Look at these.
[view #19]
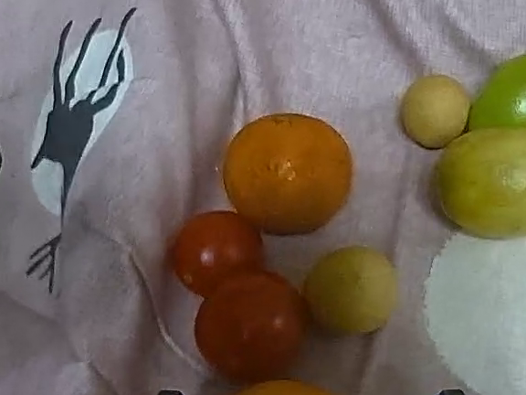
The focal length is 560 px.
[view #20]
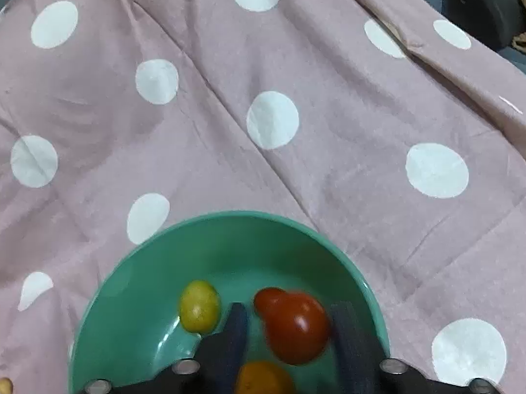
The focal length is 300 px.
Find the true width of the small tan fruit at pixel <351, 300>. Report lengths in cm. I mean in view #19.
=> About 2.7cm, judging by the image.
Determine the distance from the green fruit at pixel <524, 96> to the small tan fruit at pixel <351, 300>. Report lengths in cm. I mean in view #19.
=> 9.2cm
